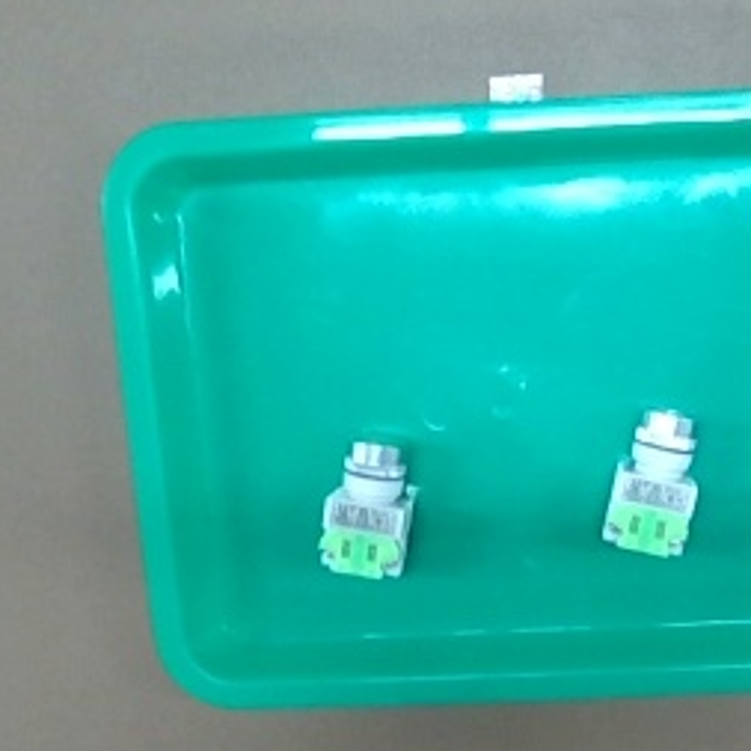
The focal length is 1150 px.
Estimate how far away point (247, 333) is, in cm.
53.0
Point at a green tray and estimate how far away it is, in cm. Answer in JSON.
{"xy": [473, 289], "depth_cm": 52.4}
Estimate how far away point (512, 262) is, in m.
0.521
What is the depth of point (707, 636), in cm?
54.6
